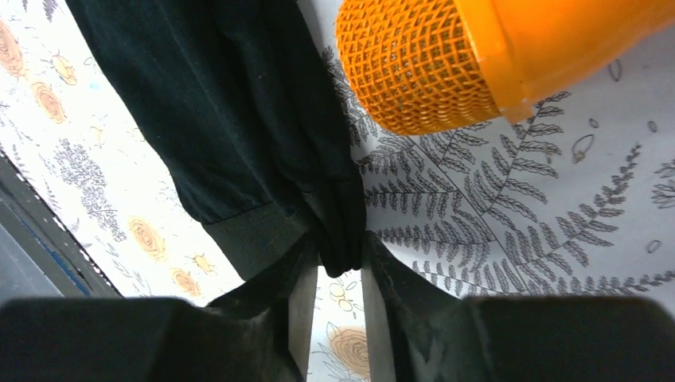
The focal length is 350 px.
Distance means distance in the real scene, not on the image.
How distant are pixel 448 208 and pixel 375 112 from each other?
0.216 ft

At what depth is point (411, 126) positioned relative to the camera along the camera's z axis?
0.269 ft

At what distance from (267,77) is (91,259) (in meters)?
0.290

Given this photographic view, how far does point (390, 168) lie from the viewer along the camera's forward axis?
134 mm

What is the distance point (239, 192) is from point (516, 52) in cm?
13.6

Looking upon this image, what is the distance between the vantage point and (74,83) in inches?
7.75

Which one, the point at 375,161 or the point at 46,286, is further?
the point at 46,286

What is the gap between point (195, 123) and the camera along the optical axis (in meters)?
0.159

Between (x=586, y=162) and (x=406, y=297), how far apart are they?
0.242 ft

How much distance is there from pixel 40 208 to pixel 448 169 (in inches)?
14.00

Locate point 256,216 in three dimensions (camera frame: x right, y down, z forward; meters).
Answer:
(-0.041, 0.011, 0.169)

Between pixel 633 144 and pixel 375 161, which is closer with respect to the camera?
pixel 633 144

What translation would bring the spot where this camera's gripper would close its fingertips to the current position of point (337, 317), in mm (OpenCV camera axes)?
(-1, 51, 44)

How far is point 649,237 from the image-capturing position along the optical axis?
4.18 inches

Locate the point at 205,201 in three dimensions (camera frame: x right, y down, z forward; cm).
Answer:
(-7.0, 0.4, 17.8)

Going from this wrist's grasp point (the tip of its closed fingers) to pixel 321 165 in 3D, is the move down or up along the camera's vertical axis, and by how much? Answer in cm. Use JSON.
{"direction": "up", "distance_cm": 3.0}

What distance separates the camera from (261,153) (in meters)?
0.136

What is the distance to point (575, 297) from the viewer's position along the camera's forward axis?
1.32 inches

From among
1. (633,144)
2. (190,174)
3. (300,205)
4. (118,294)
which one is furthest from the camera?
(118,294)

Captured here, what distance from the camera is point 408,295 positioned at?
78mm

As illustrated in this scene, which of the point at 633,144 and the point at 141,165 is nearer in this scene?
the point at 633,144

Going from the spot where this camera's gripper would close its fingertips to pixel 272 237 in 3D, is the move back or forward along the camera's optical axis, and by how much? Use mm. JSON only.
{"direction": "forward", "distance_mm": 20}

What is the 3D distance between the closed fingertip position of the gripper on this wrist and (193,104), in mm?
88

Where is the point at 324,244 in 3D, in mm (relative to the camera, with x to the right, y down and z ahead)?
(-7, 21, 145)

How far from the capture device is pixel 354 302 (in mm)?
180

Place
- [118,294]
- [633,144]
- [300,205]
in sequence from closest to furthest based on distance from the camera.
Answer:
[633,144] < [300,205] < [118,294]

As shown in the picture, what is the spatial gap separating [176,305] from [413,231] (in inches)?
4.70
